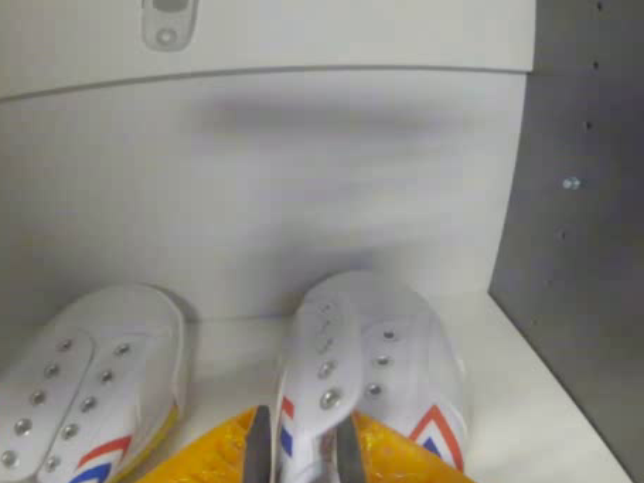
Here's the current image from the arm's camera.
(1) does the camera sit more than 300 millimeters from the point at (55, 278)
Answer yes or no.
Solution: no
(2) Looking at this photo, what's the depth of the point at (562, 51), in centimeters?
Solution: 17.5 centimeters
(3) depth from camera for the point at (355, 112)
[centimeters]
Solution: 21.1 centimeters
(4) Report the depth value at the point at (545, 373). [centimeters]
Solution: 21.4 centimeters
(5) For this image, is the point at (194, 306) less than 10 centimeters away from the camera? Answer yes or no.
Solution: no
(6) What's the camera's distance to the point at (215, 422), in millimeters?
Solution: 192 millimeters
